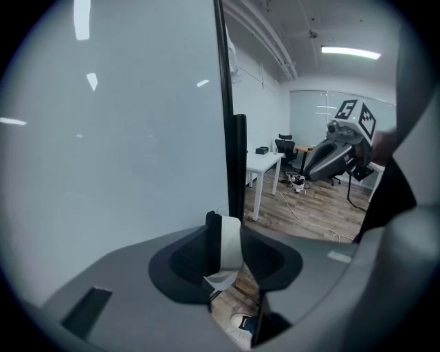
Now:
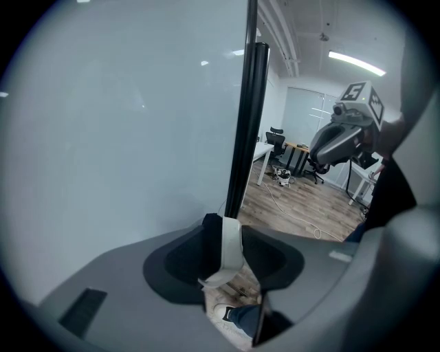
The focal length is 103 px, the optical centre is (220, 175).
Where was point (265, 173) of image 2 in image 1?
[279, 181]
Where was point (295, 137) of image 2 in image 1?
[305, 140]
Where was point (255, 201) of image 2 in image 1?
[271, 211]
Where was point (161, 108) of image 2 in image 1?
[183, 207]
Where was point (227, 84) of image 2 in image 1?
[215, 172]
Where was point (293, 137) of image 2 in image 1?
[303, 141]
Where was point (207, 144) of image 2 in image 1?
[208, 208]
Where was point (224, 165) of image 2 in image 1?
[222, 211]
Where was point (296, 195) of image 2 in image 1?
[313, 201]
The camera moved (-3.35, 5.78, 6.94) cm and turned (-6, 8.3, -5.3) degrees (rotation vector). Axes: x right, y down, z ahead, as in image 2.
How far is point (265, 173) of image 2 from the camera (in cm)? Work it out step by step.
Same point in image 1: (279, 181)
Lens distortion: too large to triangulate
Depth ≈ 227.9 cm
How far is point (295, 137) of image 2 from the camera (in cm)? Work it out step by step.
Same point in image 1: (305, 140)
Lens distortion: too large to triangulate
Depth ≈ 261.1 cm
